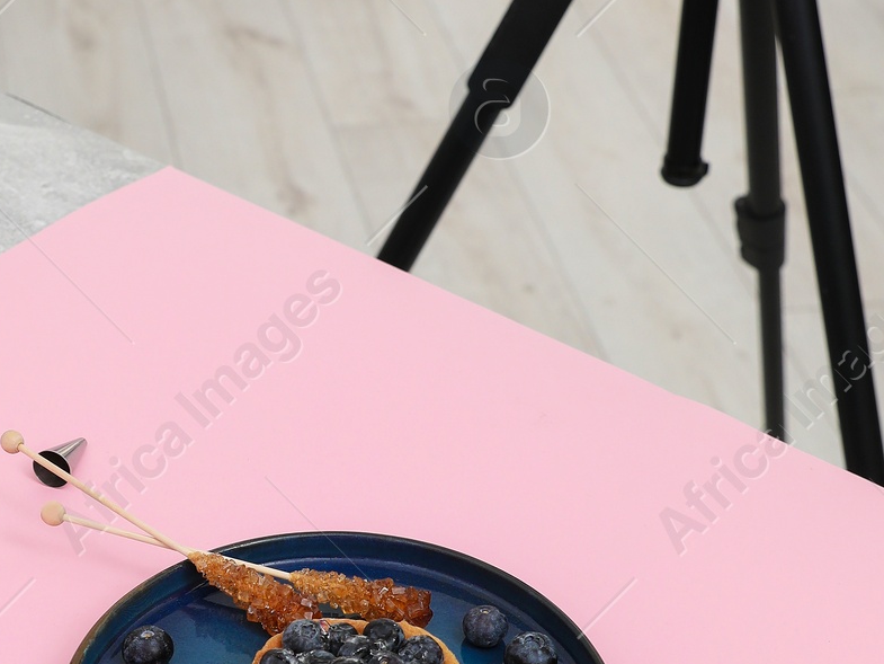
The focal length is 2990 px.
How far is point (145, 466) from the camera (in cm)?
138.7
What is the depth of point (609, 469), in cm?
138.1
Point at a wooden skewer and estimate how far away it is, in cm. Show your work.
Position in the image: (123, 512)
Edge pixels: (1, 441), (291, 576)
Size in pixels = √((291 − 1)² + (576 − 441)²) = 320 px
Actual size ≈ 14.7 cm
Distance = focal length × actual size / size in pixels = 2990 × 14.7 / 320 = 137.4 cm
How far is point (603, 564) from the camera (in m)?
1.330
